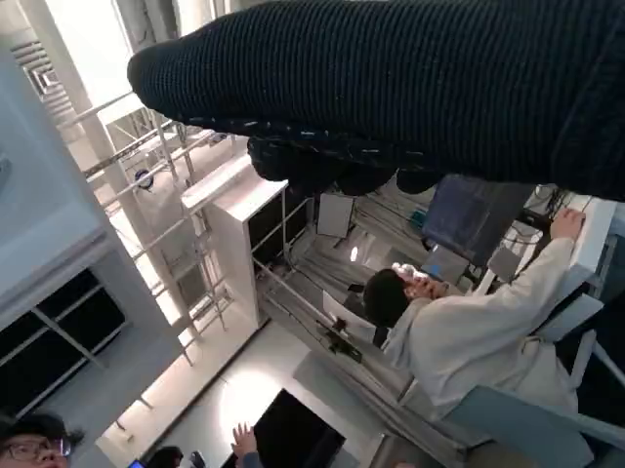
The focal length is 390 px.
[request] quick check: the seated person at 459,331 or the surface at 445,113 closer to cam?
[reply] surface at 445,113
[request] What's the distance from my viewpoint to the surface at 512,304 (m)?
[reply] 0.986
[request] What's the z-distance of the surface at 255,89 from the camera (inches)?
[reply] 2.8
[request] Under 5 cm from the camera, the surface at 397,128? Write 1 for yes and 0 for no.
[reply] 0
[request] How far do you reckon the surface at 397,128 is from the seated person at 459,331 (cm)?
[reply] 110.9
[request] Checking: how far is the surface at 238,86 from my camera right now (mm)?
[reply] 74
